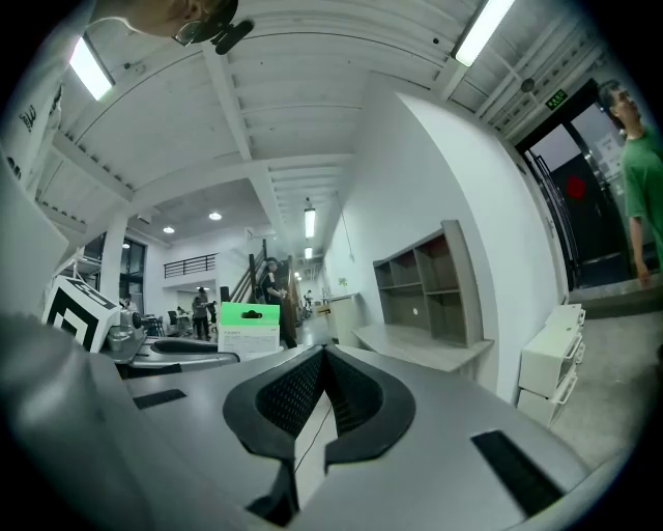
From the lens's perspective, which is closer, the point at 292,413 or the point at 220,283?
the point at 292,413

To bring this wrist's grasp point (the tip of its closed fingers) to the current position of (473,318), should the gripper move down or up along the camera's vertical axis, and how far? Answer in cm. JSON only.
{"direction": "down", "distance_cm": 17.4}

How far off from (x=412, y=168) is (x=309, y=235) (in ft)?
8.952

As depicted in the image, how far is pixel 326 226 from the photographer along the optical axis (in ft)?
11.606

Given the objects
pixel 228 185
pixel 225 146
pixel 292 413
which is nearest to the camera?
pixel 292 413

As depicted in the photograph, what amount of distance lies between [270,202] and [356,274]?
1707 millimetres

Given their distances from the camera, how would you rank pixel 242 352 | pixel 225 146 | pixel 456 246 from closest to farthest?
pixel 242 352
pixel 456 246
pixel 225 146

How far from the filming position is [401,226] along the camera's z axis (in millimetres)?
1091

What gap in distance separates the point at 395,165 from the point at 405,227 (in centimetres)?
47.5

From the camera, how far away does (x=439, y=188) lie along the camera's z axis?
0.688 metres

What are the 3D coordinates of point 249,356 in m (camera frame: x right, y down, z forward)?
(-0.091, 0.097, 0.149)

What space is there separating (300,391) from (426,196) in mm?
1049

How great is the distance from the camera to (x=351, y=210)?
2025mm

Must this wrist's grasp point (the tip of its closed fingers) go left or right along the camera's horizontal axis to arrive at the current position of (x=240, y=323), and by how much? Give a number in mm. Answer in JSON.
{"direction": "left", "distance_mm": 89}

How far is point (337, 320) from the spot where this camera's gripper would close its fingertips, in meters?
1.864

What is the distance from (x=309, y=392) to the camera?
8.2 centimetres

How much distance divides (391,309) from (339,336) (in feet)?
2.673

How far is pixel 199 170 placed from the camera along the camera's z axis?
4.366 feet

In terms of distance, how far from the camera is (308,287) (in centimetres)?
379.7

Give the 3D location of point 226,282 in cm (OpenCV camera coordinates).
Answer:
(-228.2, 30.3, 304.0)

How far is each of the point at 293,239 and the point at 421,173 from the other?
3314mm

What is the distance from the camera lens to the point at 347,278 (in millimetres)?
2647

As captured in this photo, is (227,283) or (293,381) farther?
(227,283)

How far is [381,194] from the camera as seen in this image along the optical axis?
1.257m

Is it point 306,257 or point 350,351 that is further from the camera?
point 306,257

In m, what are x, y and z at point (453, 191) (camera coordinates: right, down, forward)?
(0.603, -0.383, 0.615)

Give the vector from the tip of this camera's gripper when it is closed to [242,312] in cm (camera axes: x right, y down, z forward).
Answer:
(-8.7, -0.6, 4.5)
